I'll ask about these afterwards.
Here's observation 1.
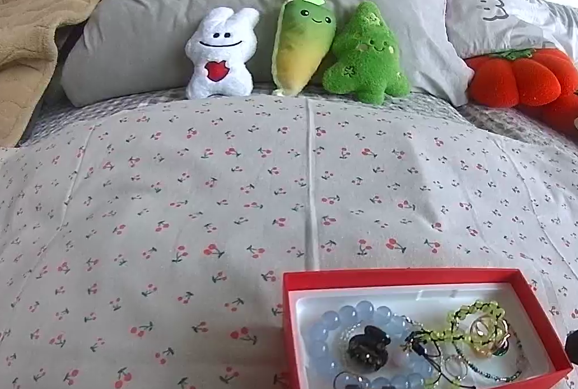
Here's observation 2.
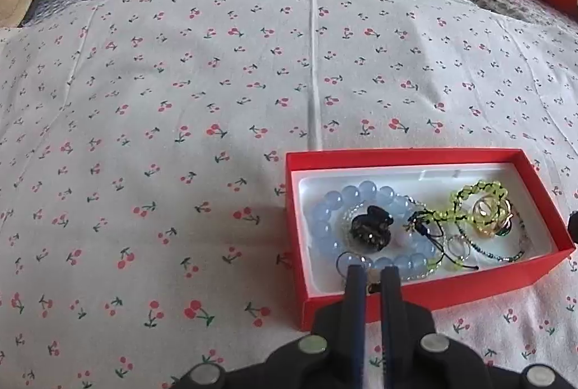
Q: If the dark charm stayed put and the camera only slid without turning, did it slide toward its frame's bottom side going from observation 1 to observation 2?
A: Yes
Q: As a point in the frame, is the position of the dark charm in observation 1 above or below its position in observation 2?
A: Below
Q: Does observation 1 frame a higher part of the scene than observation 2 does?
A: Yes
